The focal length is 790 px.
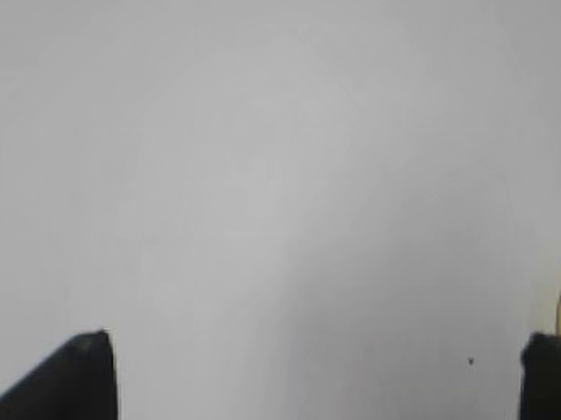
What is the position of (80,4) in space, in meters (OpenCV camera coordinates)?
(-0.108, -0.111, 0.429)

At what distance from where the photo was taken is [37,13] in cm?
43.1

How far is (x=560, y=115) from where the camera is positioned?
0.398 meters

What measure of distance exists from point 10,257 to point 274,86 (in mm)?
164

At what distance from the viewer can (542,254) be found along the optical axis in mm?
392

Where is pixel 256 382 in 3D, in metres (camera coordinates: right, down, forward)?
(-0.012, 0.086, 0.401)

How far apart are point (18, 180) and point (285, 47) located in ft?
0.515

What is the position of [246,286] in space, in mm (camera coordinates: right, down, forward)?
(-17, 39, 406)

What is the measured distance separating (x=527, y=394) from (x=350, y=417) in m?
0.290

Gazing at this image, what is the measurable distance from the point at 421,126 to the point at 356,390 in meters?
0.137

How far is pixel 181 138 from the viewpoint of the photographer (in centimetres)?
41.6

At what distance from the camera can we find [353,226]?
40.3cm

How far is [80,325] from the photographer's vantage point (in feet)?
1.353

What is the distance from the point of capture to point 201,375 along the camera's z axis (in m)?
0.404

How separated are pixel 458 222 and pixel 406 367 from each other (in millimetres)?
77

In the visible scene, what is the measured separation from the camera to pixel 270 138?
1.350 feet

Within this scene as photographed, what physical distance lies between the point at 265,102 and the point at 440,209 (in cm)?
10.6

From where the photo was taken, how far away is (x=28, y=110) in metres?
0.427
